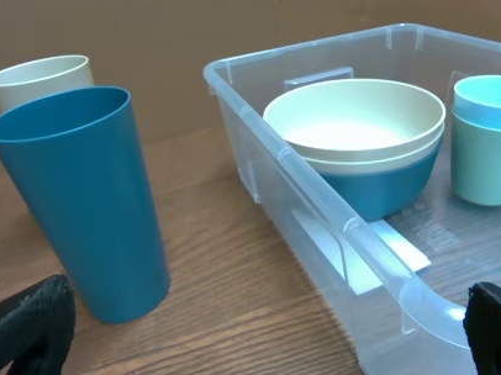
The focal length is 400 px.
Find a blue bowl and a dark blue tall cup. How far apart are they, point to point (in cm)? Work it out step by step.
Blue bowl: pixel (376, 194), depth ≈ 34.0 cm
Dark blue tall cup: pixel (64, 141), depth ≈ 23.0 cm
Offset in the image plane ≈ 21.2 cm
Depth offset = 34.0 − 23.0 = 11.0 cm
Total distance = √(offset in the image plane² + depth offset²) = √(21.2² + 11.0²) = 23.9 cm
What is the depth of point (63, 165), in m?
0.236
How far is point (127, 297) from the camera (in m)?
0.302
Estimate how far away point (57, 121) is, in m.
0.296
